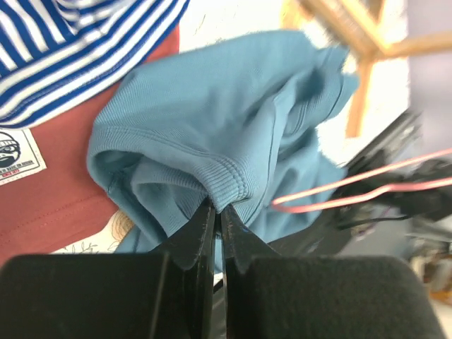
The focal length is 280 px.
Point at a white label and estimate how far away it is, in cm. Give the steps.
Location: (21, 159)
Opposite edges: (22, 130), (22, 177)
Span in pixels = 177 − 130 = 47 px
Actual span ≈ 3.1 cm
Depth = focal length × actual span / span in pixels = 280 × 3.1 / 47 = 18.5 cm
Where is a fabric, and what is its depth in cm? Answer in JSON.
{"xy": [215, 121], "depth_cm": 24.1}
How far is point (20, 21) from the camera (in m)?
0.16
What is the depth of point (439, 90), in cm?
59.3
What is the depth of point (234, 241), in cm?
8.8
